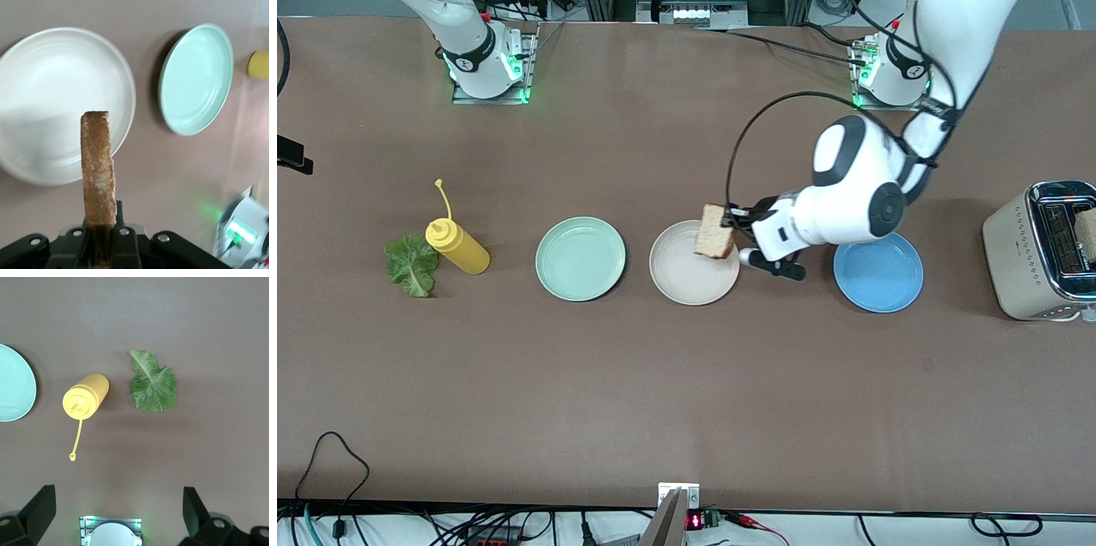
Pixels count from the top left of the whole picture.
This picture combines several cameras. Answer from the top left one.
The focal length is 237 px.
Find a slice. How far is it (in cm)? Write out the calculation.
Pixel: (98, 166)
Opposite edges: (83, 191), (114, 189)
Size in the image = √((114 - 83)² + (191 - 189)²) = 31 px
True size ≈ 1.6 cm
Depth = focal length · true size / size in the image = 237 · 1.6 / 31 = 12.2 cm
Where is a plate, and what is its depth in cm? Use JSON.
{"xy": [41, 110], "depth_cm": 29.0}
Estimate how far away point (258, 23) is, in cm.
53.4
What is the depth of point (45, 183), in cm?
30.3
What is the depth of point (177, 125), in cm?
44.6
